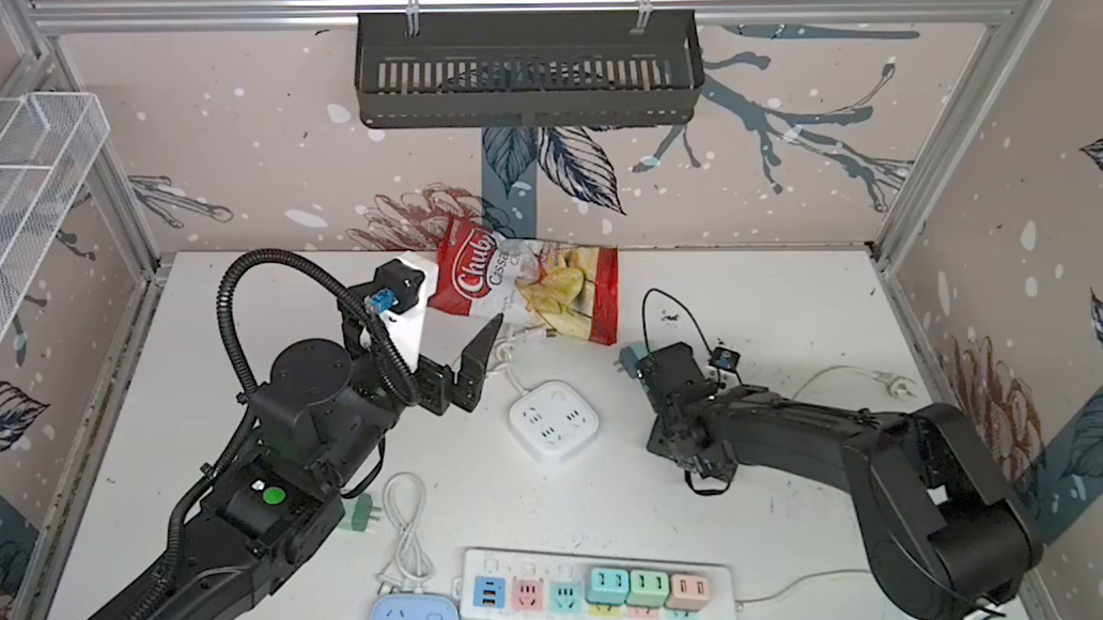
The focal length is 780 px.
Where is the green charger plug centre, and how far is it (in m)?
(648, 589), 0.818 m
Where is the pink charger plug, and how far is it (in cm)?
(689, 591), 81.8 cm
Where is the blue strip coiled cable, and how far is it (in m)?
(413, 562), 0.903 m
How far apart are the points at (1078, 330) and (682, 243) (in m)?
0.557
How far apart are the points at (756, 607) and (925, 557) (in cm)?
40.1
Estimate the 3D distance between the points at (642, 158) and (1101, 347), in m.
0.596
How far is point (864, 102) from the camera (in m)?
1.072
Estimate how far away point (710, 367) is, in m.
0.925
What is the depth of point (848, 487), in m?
0.545
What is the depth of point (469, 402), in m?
0.666
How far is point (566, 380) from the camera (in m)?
1.068
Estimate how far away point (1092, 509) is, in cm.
85.2
